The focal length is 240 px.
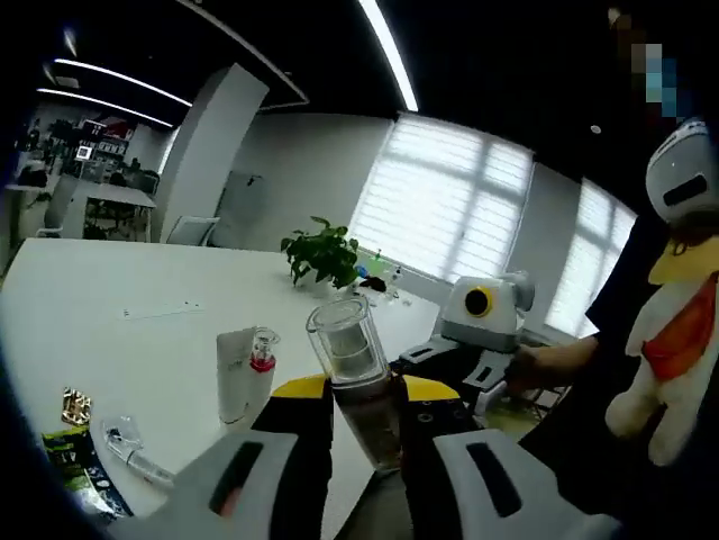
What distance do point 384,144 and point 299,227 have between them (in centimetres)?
148.1

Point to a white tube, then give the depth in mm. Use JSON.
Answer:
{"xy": [234, 377], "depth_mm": 243}

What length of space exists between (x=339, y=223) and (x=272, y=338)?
8.267 feet

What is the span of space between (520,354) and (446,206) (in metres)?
2.455

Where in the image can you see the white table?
[135, 293]

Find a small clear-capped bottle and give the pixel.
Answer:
[262, 354]

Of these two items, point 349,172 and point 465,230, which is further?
point 349,172

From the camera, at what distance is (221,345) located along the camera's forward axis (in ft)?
0.726

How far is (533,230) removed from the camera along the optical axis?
2068 millimetres

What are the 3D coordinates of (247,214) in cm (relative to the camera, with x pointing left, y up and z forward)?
(171.2, 80.4, 311.5)

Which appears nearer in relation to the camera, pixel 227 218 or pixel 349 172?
pixel 349 172

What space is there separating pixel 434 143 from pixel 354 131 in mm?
1035

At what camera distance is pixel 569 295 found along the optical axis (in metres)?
1.912

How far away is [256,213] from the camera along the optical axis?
3.066 metres

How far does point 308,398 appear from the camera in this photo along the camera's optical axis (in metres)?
0.087

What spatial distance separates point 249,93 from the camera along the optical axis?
7.165ft

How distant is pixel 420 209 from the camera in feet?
8.236

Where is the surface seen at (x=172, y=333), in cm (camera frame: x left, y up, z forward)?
(44.0, -14.6, 39.6)

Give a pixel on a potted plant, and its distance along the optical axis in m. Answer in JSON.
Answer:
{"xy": [324, 253], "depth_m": 1.022}

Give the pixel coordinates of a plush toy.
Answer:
[675, 338]

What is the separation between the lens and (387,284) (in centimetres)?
177.1

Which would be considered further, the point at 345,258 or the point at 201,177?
the point at 201,177
